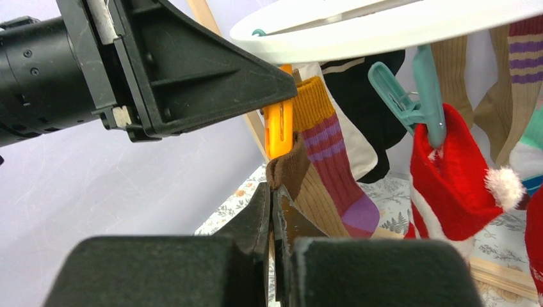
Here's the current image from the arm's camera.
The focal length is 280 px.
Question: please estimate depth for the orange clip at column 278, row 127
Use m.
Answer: 0.168m

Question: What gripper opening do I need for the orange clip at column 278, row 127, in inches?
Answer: 0.7in

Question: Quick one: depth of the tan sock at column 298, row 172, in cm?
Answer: 17.6cm

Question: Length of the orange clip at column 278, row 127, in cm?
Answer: 3.1cm

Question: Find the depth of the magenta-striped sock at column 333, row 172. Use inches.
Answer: 11.4in

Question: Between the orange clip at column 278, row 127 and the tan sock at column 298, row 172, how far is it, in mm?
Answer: 31mm

